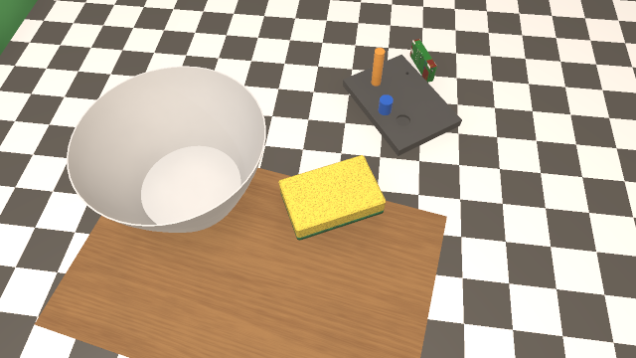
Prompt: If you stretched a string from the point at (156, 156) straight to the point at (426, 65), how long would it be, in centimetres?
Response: 36

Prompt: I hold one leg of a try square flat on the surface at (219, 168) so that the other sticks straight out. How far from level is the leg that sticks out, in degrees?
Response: 90

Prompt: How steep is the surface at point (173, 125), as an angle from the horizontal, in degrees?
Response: 65

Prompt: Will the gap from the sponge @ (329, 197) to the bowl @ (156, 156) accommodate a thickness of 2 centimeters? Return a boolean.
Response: True

